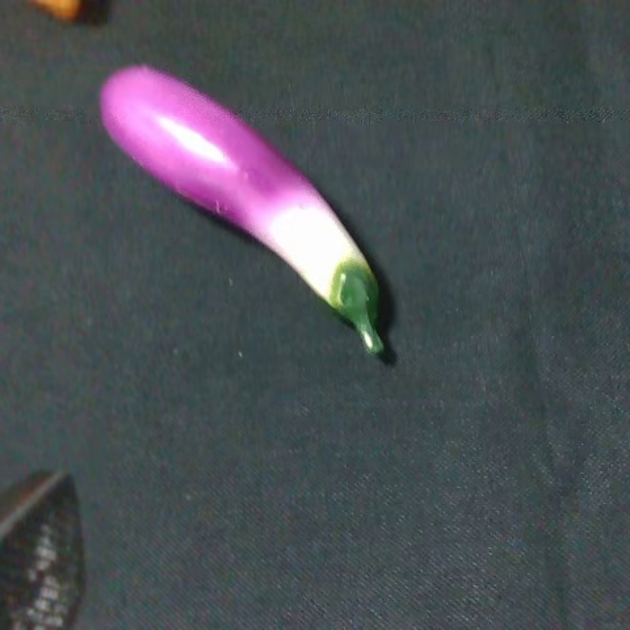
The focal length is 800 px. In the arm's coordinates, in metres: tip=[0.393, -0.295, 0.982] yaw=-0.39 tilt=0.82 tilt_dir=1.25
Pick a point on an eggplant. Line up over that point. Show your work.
Eggplant: at (223, 163)
Where the gripper would land: (386, 620)
Gap right in the image ≈ -0.072 m
Gap up in the image ≈ 0.195 m
Image right, in the arm's axes = (cos(yaw), sin(yaw)) = (cos(-0.39), sin(-0.39)) = (0.925, -0.380)
Image up, in the arm's axes = (-sin(yaw), cos(yaw)) = (0.380, 0.925)
Move = gap right × image right + gap up × image up = -0.072 × (0.925, -0.380) + 0.195 × (0.380, 0.925) = (0.008, 0.208) m
Target = tip + move = (0.393, -0.295) + (0.008, 0.208) = (0.401, -0.087) m
Distance to move = √(0.008² + 0.208²) = 0.208 m
Lined up to begin with (within 0.02 m)? 0.208 ≥ 0.02, so no
